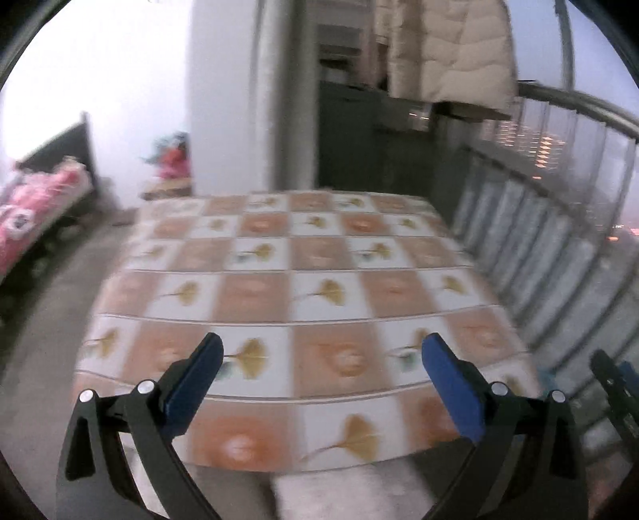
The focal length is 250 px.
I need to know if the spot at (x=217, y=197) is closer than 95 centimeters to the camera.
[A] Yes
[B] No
A
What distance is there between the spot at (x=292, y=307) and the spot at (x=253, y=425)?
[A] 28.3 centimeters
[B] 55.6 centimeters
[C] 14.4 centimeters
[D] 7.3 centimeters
C
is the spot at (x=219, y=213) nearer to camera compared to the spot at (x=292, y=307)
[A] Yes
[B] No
B
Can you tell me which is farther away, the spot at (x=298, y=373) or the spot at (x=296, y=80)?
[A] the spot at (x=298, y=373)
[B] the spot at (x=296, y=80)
B
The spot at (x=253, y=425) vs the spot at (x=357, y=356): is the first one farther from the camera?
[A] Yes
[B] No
B
